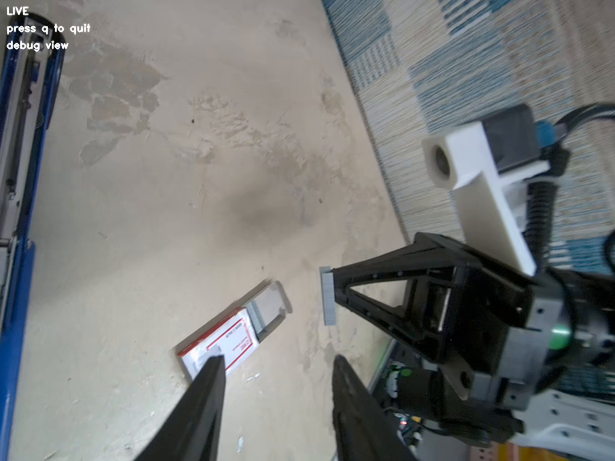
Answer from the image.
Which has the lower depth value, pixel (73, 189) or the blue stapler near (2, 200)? Closer: the blue stapler near (2, 200)
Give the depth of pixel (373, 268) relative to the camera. Roughly 17.9 cm from the viewpoint.
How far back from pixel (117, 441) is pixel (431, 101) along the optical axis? Looks like 40.3 cm.
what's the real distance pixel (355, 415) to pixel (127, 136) They're about 24.3 cm apart.
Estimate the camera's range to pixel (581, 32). Roughly 43.5 cm from the viewpoint.
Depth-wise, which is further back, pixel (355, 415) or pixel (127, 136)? My answer is pixel (127, 136).
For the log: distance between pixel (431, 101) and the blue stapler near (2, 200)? Roughly 65.8 cm in a straight line.
